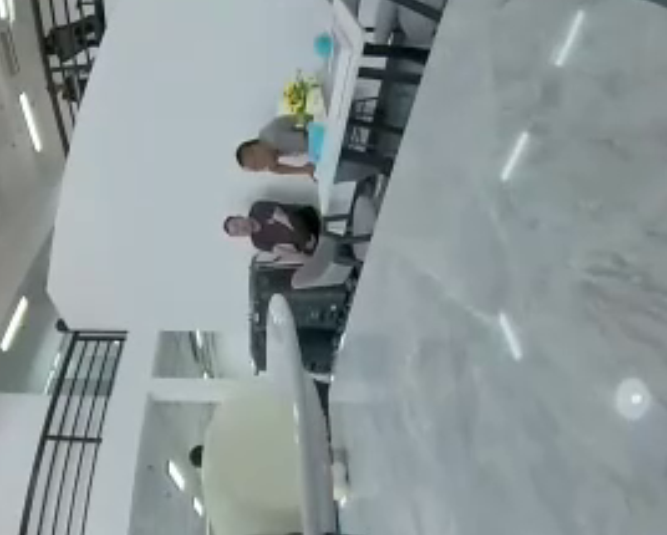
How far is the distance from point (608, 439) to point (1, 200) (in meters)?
8.646

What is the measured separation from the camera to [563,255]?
0.278 m

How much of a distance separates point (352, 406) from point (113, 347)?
15.957 ft

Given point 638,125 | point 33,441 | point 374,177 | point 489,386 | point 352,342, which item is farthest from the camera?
point 33,441

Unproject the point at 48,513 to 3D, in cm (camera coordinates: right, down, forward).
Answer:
(-312.3, 251.5, 286.7)

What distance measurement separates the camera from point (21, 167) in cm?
632.2

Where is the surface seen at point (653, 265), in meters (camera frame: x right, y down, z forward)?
(0.196, -0.010, 0.197)

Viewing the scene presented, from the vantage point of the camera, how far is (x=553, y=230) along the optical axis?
0.960 ft

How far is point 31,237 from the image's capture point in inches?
225.53

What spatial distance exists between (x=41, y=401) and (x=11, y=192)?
185.38 inches

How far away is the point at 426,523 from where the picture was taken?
16.89 inches

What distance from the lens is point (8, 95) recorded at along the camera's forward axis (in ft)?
18.069

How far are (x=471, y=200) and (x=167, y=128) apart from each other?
3.184 meters

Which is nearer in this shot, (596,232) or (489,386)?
(596,232)

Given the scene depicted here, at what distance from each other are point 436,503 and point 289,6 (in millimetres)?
3050

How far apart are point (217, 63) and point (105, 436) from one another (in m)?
3.938

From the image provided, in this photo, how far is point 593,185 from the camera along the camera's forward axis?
25.3 centimetres

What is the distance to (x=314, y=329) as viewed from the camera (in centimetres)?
392.3

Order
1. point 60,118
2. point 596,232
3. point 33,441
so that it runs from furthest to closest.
1. point 60,118
2. point 33,441
3. point 596,232

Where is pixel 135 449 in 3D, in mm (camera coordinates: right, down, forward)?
(-2239, 1961, 3560)

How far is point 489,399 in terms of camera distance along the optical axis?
1.151 ft

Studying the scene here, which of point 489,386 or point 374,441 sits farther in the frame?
point 374,441

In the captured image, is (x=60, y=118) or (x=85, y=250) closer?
(x=85, y=250)
